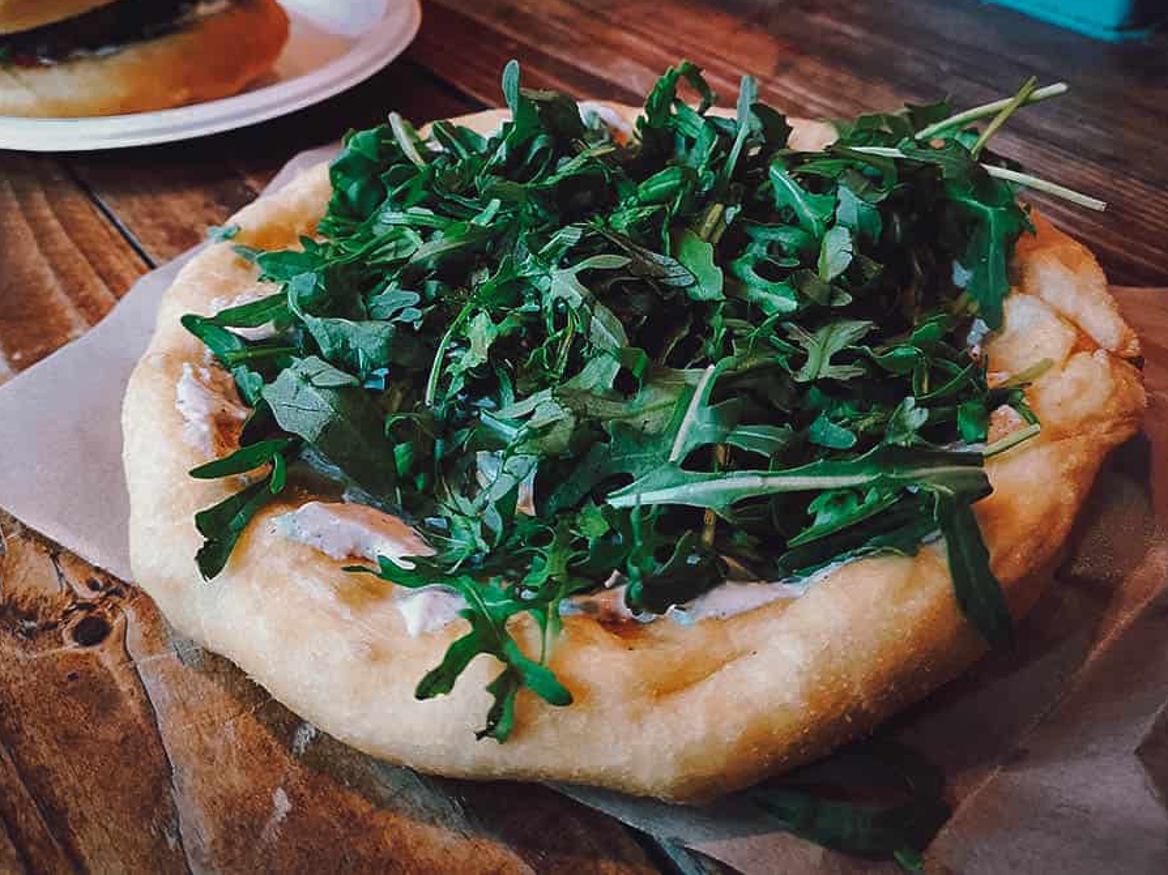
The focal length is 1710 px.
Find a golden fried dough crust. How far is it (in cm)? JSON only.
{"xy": [625, 670], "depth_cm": 36.8}
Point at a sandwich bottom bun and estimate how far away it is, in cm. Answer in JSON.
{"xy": [115, 73], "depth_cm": 59.9}
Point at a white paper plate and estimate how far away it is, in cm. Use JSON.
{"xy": [308, 65], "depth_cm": 66.1}
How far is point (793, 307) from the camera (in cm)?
41.2
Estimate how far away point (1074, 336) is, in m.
0.430
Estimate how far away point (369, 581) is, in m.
0.393
